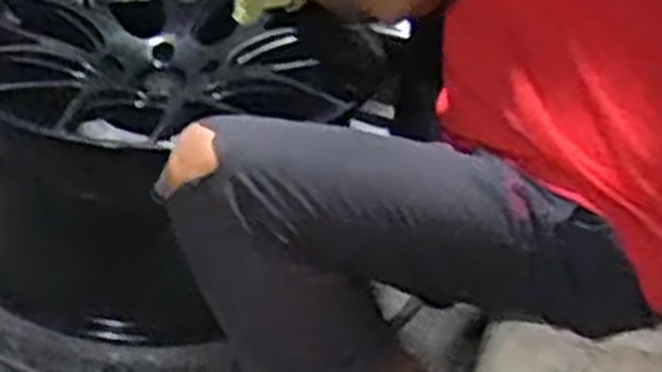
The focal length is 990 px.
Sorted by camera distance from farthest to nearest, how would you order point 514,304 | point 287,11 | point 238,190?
point 287,11, point 514,304, point 238,190

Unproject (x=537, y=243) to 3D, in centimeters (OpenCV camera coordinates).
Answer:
(17.9, 4.9, 88.5)

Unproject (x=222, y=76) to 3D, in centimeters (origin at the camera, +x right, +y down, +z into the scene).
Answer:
(-12.2, -12.3, 111.0)

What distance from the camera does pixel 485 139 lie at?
96.6cm

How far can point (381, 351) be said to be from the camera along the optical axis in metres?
0.99

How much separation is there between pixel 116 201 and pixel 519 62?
1.422ft

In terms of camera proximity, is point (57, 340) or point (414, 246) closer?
point (414, 246)

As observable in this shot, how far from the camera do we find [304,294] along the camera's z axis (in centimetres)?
89.2

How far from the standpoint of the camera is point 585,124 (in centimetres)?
87.4

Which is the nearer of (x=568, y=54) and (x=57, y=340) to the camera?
(x=568, y=54)

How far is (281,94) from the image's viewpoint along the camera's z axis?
1035mm

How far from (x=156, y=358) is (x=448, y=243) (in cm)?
35.7

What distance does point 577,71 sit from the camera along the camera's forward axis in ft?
2.83

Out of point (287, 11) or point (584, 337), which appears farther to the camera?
point (287, 11)

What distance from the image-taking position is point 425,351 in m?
1.26

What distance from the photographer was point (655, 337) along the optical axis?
98.2cm

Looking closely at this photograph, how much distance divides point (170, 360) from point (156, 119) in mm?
253

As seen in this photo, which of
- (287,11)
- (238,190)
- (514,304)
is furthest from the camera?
(287,11)

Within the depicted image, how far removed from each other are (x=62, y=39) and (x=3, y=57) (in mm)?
75

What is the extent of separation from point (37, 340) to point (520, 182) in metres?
0.52

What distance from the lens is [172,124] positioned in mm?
1010

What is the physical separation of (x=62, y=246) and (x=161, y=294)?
0.12 m

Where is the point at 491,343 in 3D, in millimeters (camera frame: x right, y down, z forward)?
(167, 164, 1070)
